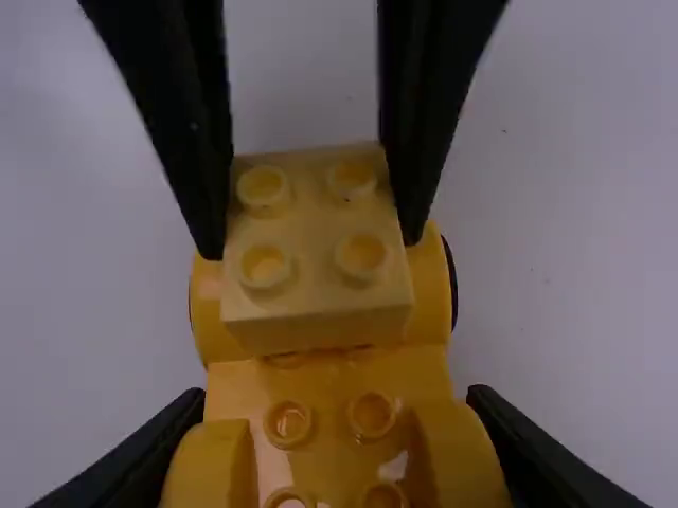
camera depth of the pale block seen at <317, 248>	7cm
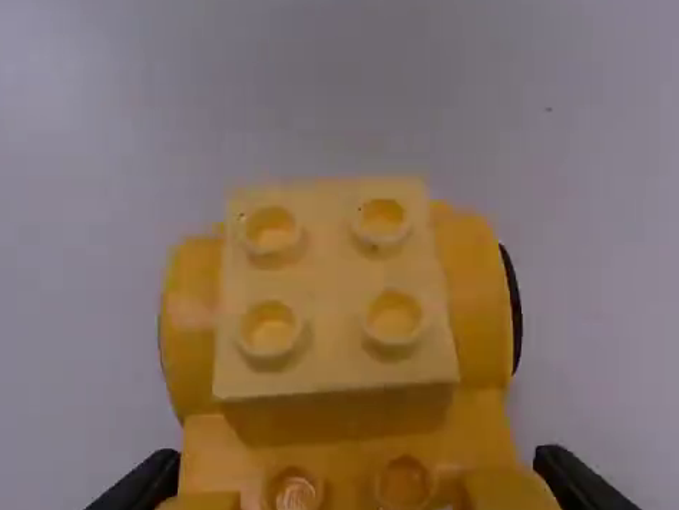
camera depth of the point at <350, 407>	7cm
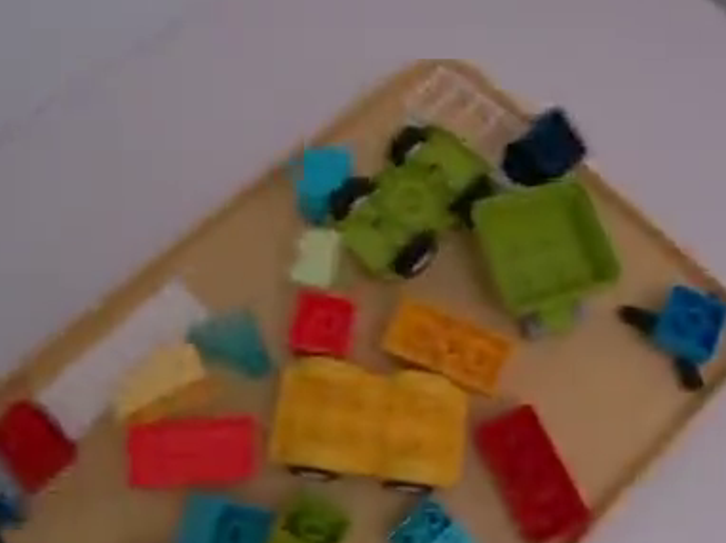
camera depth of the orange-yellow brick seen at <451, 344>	39cm
